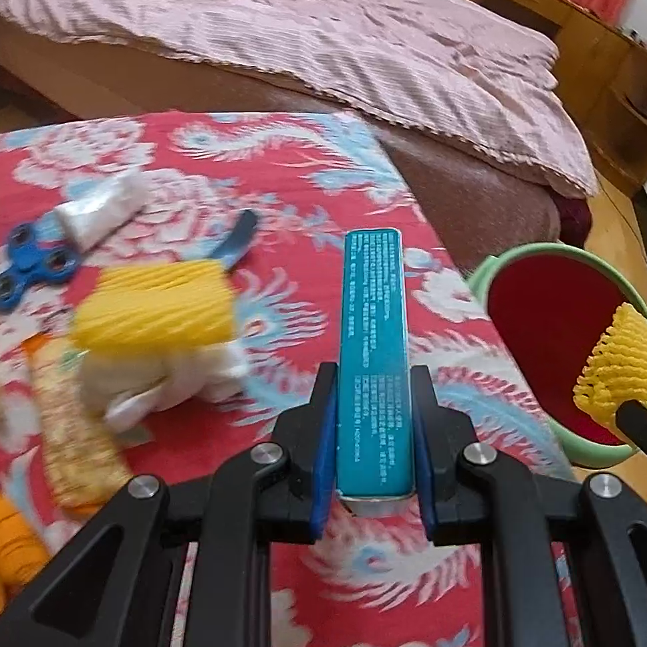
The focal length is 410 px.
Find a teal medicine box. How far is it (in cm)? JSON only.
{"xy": [372, 357], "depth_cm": 10.4}
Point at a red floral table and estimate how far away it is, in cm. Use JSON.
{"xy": [323, 621], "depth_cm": 14.2}
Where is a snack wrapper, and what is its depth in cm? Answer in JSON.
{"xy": [77, 442], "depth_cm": 14.3}
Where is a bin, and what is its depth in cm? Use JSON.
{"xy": [545, 323], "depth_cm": 48.7}
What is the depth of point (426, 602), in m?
0.16
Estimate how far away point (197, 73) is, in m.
0.69
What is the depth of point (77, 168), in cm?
27.2
